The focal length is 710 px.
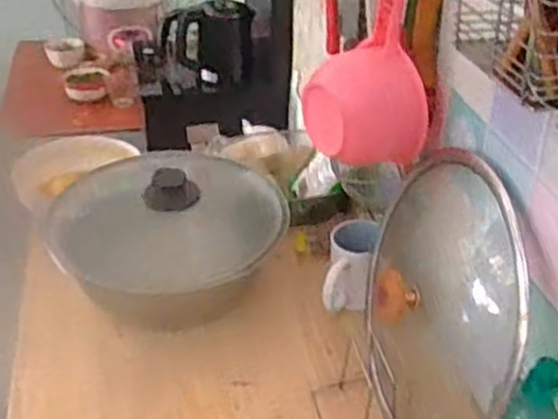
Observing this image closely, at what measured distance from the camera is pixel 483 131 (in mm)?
708

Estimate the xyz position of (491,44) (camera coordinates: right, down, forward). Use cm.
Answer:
(17.7, -13.8, 57.0)

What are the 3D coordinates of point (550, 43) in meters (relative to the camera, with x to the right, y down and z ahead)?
(0.208, -0.128, 0.516)

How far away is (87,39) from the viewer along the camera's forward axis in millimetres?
2221

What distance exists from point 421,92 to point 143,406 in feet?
1.54

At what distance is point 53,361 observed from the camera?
35.90 inches

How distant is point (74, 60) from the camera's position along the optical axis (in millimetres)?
2176

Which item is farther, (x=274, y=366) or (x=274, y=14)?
(x=274, y=14)

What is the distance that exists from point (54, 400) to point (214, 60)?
87.4 cm

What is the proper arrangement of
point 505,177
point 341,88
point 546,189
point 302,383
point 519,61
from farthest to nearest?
point 302,383 > point 341,88 > point 505,177 > point 546,189 > point 519,61

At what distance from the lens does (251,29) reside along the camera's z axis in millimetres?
1506

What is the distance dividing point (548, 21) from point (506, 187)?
0.19 meters

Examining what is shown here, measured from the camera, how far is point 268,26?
58.84 inches

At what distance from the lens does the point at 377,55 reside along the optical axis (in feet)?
2.57

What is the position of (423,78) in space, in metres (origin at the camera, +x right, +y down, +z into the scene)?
(0.165, -0.151, 0.798)

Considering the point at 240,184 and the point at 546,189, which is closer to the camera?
the point at 546,189

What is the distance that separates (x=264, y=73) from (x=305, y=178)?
1.525ft

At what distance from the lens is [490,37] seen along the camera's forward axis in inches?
22.41

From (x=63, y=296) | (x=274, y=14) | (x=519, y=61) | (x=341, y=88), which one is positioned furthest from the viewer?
(x=274, y=14)

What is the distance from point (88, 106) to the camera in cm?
201.3

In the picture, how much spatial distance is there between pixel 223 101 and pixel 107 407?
2.816 feet

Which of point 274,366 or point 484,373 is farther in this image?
point 274,366

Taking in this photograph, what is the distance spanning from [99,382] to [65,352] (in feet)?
0.21
